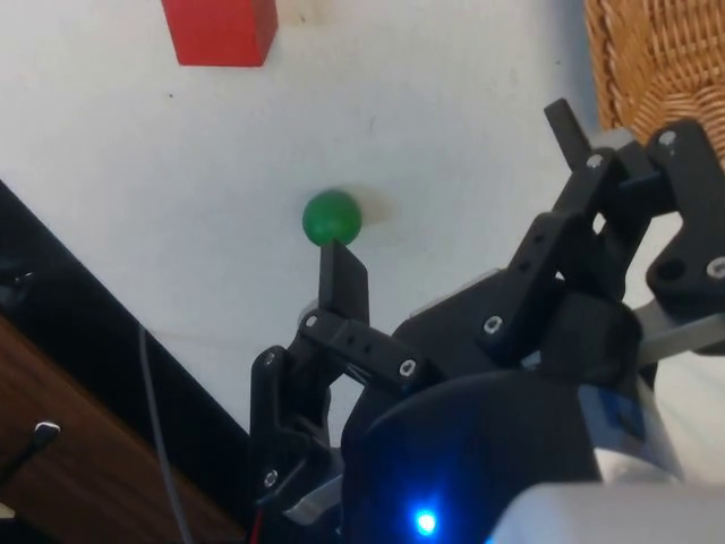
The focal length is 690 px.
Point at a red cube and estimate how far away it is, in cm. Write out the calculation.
Location: (219, 31)
Edge pixels: (170, 34), (275, 34)
Apparent span = 275 − 170 = 105 px
Actual span ≈ 6.1 cm
Depth = focal length × actual span ÷ apparent span = 690 × 6.1 ÷ 105 = 40.1 cm
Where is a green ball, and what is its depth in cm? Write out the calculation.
Location: (332, 215)
Edge pixels: (301, 218), (362, 215)
Apparent span = √((362 − 301)² + (218 − 215)²) = 61 px
Actual span ≈ 4.5 cm
Depth = focal length × actual span ÷ apparent span = 690 × 4.5 ÷ 61 = 50.9 cm
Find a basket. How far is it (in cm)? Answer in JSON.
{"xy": [656, 57], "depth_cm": 39.6}
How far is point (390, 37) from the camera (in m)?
0.423
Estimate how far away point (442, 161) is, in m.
0.489
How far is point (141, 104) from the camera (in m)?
0.482
